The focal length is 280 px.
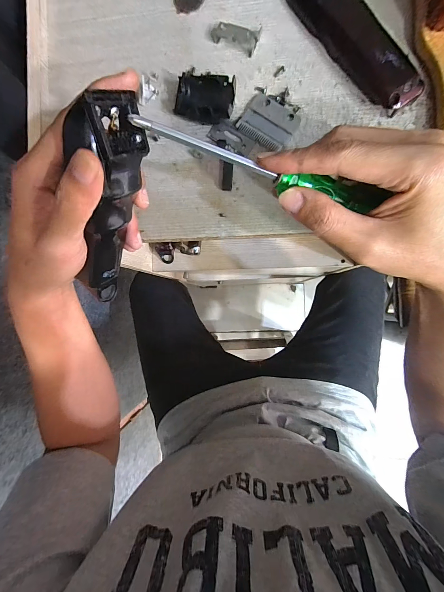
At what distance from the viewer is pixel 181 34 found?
0.253 meters

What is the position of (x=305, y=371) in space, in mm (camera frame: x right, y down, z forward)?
(166, 150, 550)

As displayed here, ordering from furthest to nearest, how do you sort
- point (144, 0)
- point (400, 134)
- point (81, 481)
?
point (81, 481), point (144, 0), point (400, 134)

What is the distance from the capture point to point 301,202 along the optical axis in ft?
0.608

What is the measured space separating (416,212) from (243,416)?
413mm

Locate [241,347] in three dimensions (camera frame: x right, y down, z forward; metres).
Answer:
(0.073, 0.193, 1.032)

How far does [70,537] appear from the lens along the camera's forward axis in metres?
0.246

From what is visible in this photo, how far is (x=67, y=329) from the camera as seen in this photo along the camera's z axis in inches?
10.82

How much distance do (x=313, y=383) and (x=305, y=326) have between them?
4.80 inches

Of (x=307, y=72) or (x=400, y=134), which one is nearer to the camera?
(x=400, y=134)

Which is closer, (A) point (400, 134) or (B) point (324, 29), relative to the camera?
(A) point (400, 134)

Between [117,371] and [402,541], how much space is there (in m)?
0.741

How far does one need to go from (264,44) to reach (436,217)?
0.212 m

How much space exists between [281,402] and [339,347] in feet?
0.527

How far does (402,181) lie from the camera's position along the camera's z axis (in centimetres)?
15.4

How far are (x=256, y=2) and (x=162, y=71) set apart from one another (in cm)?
9.9

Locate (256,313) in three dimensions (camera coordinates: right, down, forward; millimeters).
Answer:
(143, 75, 1156)

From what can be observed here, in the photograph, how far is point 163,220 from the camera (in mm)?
254

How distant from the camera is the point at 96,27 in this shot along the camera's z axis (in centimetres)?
25.8

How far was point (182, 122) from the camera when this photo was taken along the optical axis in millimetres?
255

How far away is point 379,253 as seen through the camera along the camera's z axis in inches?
7.04

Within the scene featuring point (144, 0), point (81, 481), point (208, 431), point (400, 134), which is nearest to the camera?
point (400, 134)

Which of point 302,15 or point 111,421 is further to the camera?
point 111,421
